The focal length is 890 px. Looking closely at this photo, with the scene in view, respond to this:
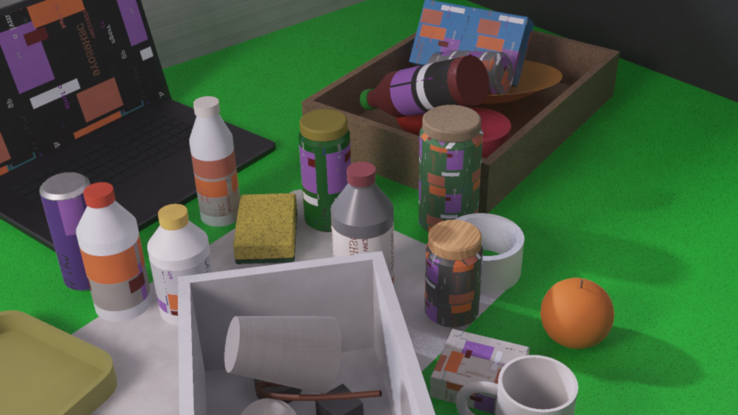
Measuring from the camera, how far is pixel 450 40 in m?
1.362

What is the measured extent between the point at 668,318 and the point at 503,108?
498mm

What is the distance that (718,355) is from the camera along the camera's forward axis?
92.8 cm

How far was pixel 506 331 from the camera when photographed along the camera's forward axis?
96.4cm

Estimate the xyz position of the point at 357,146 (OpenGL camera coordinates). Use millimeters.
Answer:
(-15, 84, -1225)

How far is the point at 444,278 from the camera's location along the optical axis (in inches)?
36.53

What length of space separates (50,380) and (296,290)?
271 mm

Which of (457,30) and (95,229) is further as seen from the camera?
(457,30)

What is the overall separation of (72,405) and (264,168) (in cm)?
48.6

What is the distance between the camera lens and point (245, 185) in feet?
3.978

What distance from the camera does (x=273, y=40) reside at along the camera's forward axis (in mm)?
1607

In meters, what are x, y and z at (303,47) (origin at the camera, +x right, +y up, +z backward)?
(-0.116, 0.283, -1.581)

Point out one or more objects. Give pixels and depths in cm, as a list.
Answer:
- jar (453, 273): 92.1 cm
- laptop (93, 111): 130.0 cm
- box (471, 33): 134.8 cm
- sponge (266, 229): 107.7 cm

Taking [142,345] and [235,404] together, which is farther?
[142,345]

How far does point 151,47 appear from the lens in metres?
1.360

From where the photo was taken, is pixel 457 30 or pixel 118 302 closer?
pixel 118 302

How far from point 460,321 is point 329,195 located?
0.235 metres

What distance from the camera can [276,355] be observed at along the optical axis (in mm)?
746
